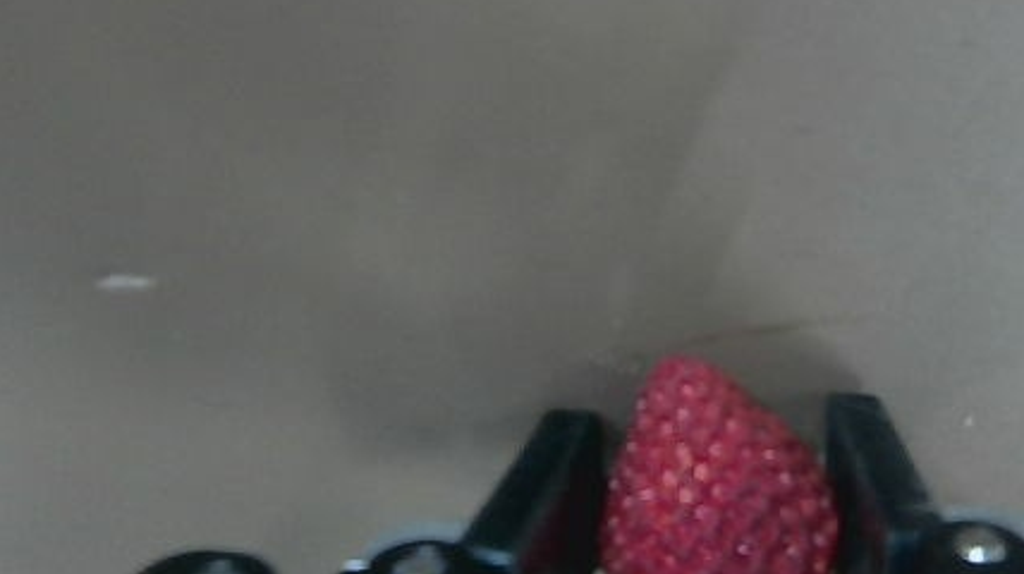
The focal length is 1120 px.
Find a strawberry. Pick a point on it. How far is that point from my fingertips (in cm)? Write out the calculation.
Where the fingertips would meet: at (707, 463), depth ≈ 15.9 cm
Strawberry: at (716, 544), depth ≈ 13.0 cm
Ahead = object depth - fingertip depth = 13.0 - 15.9 = -2.9 cm
Right of the fingertips ≈ -0.1 cm
Down from the fingertips ≈ 0.2 cm
Distance = sqrt(ahead^2 + right^2 + down^2) = sqrt((-2.9)^2 + (-0.1)^2 + 0.2^2) = 2.9 cm
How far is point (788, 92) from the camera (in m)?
0.123
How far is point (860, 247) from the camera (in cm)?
13.5
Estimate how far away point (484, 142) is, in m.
0.122
